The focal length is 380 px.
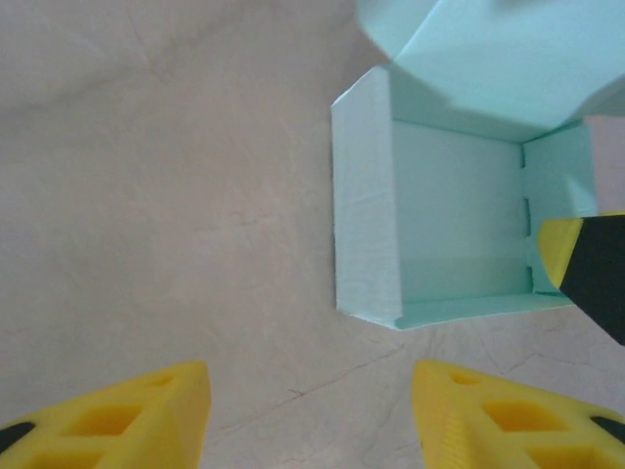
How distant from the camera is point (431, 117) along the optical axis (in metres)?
0.21

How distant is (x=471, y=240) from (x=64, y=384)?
212 millimetres

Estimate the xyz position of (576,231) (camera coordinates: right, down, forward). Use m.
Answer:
(0.122, -0.002, 0.171)

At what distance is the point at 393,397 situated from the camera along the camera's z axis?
194 mm

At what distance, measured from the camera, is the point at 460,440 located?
6.6cm

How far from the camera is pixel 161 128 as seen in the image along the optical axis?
0.15 metres

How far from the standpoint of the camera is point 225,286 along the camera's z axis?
0.526ft

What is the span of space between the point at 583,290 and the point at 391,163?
108 millimetres

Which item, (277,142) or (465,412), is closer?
(465,412)

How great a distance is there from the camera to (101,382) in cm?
13.7

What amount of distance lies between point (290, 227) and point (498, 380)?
114 millimetres

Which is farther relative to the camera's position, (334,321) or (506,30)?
(334,321)

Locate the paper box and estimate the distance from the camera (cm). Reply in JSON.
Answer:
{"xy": [459, 205], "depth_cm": 22.6}

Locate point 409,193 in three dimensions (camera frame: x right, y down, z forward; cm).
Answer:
(5.6, -2.3, 20.9)

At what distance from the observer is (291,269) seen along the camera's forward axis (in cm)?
17.5

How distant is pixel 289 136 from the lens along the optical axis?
7.05 inches

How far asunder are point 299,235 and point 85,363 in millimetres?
98

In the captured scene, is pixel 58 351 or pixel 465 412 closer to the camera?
pixel 465 412
